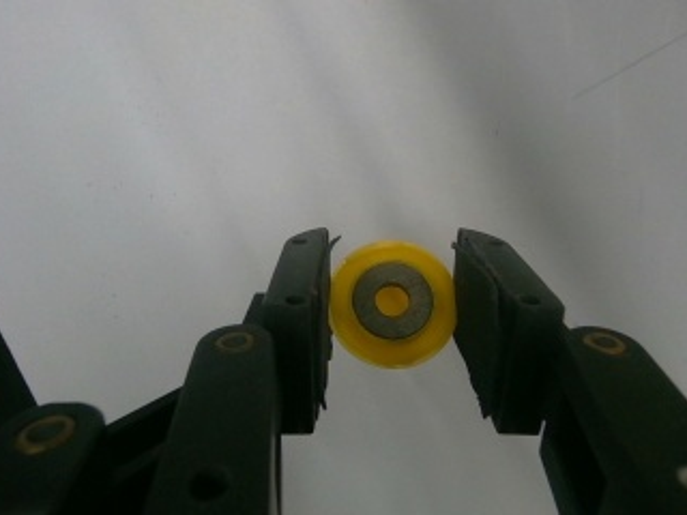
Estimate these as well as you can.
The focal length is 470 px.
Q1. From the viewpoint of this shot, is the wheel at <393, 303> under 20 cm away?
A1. Yes.

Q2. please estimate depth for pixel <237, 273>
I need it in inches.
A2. Somewhere near 6.3 in.

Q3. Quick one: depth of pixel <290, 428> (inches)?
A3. Maybe 3.1 in.

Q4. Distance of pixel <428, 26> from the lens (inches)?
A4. I'd estimate 6.3 in.

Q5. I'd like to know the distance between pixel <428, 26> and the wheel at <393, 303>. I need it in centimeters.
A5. Around 11.6 cm, point to point.

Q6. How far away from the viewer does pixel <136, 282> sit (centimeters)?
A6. Around 16.0 cm.

